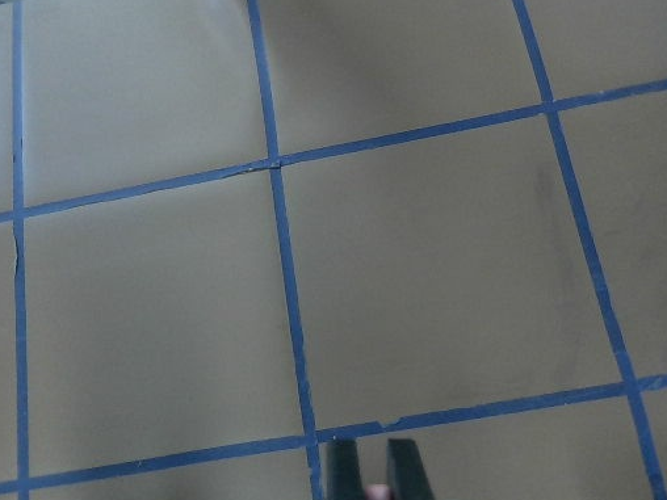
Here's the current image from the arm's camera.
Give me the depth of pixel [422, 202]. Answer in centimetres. 51.6 centimetres
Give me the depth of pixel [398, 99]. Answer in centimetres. 54.5 centimetres
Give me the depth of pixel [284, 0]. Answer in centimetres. 58.8 centimetres
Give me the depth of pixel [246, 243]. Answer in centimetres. 52.6 centimetres
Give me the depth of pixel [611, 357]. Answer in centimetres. 46.4 centimetres
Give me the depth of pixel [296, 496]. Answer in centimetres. 46.5 centimetres
